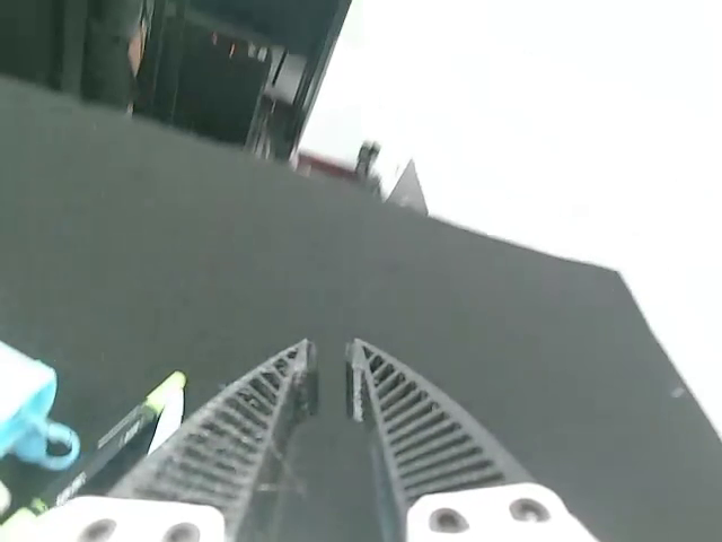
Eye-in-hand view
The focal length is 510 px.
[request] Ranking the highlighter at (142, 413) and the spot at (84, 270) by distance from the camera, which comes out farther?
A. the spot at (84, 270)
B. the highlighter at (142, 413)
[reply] A.
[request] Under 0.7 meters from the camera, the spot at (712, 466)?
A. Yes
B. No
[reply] A.
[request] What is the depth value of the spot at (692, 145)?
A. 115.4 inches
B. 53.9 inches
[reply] B.
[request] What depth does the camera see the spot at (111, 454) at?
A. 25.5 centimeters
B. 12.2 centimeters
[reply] A.
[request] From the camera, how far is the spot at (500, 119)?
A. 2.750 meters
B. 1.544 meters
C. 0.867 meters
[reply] B.
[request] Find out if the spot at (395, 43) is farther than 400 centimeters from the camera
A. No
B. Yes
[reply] A.
